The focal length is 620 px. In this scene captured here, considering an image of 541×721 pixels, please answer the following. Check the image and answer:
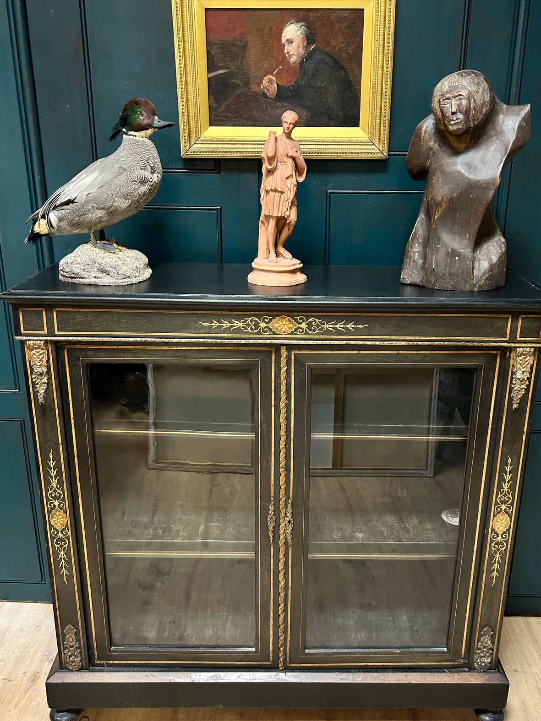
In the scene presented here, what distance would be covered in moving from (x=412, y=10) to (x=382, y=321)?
104cm

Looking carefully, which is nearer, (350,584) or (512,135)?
(512,135)

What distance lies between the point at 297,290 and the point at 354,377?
11.8 inches

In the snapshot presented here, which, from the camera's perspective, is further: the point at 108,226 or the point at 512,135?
the point at 108,226

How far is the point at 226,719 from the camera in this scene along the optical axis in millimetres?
2075

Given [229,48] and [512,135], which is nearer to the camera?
[512,135]

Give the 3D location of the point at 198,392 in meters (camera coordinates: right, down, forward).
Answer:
(-0.21, 0.09, 1.82)

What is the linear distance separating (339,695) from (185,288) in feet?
4.49

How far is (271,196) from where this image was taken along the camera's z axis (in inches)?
67.9

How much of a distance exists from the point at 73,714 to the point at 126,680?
0.24 metres

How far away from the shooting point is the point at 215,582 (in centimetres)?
200

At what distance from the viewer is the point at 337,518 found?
75.8 inches

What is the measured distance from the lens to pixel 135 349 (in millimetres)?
1737

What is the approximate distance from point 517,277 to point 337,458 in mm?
784

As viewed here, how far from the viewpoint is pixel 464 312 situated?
5.37ft

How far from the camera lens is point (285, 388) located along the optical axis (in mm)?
1753

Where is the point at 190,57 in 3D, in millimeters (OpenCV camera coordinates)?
(-254, -967, 1969)

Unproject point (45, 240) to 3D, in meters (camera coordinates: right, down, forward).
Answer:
(-0.79, -0.42, 2.19)

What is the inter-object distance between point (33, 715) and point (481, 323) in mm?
1932

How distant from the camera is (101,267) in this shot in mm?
1783

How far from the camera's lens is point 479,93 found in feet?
5.22
